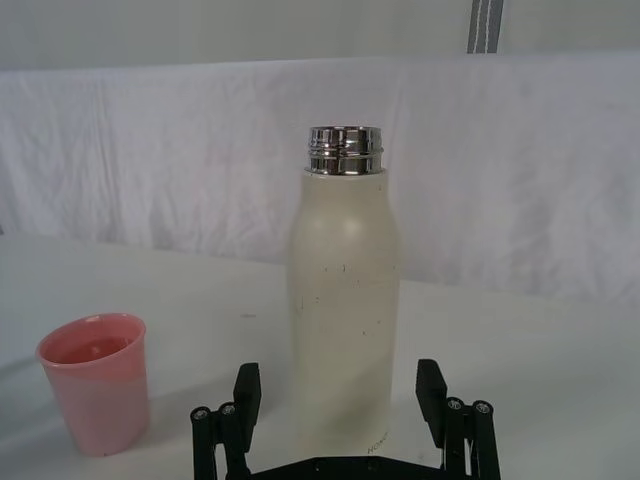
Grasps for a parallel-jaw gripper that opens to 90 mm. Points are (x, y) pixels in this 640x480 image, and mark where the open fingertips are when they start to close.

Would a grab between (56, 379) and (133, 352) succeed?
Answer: No

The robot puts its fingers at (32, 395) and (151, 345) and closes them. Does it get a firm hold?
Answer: Yes

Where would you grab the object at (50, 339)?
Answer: [[24, 395], [164, 352]]

